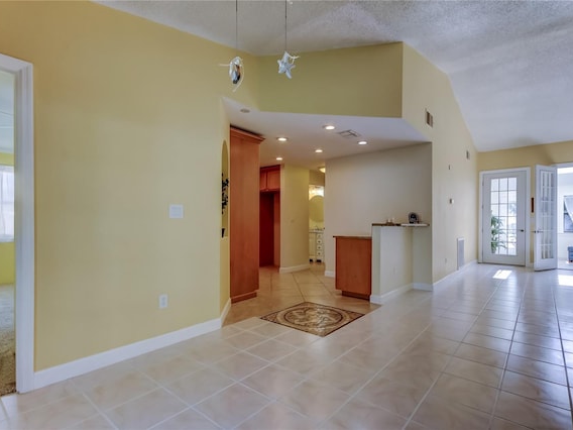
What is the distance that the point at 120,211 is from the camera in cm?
258

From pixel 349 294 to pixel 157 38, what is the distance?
13.4 feet

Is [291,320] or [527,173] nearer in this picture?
[291,320]

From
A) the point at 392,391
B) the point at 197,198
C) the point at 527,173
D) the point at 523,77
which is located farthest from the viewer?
the point at 527,173

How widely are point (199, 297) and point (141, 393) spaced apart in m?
1.10

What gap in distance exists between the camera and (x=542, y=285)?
536 centimetres

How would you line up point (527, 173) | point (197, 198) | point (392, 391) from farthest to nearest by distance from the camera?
point (527, 173), point (197, 198), point (392, 391)

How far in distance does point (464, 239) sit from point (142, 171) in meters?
6.86

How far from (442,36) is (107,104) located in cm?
384

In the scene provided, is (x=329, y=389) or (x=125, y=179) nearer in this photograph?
(x=329, y=389)

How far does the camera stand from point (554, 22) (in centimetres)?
360

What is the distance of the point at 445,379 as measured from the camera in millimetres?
2245

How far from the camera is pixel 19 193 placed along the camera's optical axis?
6.98 feet

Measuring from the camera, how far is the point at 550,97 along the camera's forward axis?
5551 millimetres

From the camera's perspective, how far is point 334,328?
10.9ft

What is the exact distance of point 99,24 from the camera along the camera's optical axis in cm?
247

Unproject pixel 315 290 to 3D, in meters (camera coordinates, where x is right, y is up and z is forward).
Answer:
(0.49, -1.28, 5.11)

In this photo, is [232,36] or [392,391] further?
[232,36]

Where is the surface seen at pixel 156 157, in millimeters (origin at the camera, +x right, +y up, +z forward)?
(-1194, 526, 2799)

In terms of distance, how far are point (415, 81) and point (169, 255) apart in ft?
12.3

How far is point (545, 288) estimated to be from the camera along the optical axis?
5131 mm

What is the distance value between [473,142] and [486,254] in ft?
9.62

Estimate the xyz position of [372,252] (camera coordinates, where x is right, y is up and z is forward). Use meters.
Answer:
(1.27, -0.56, 4.39)
